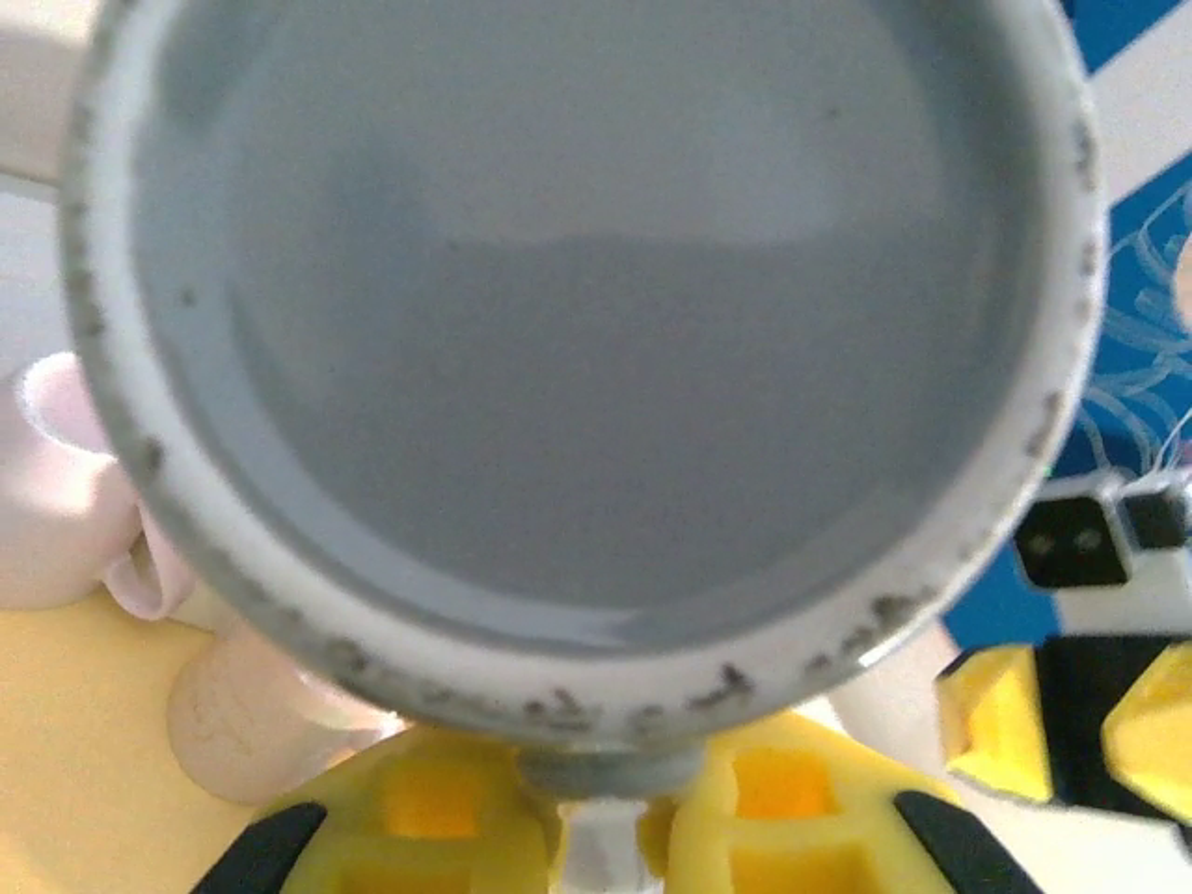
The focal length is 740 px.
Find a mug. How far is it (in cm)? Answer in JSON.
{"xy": [606, 362], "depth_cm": 5.9}
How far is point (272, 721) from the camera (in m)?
0.29
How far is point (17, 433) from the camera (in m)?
0.26
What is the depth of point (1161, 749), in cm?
21.7
